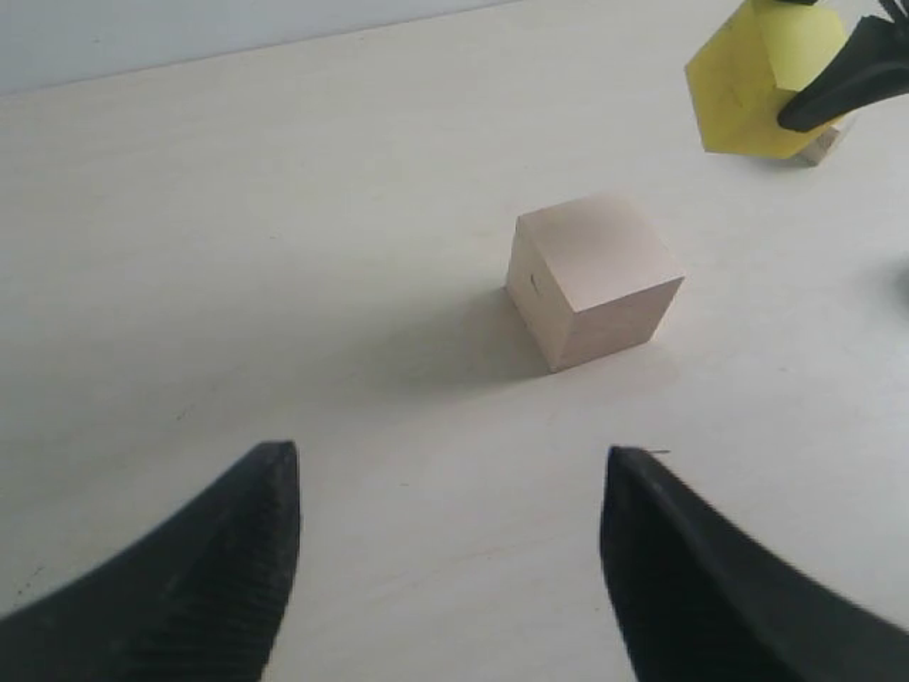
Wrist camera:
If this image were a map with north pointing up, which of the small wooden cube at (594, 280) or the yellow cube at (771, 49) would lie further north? The yellow cube.
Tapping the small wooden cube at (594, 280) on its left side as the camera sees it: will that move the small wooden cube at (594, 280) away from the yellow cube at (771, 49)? No.
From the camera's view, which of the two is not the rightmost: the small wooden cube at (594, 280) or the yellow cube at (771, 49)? The small wooden cube.
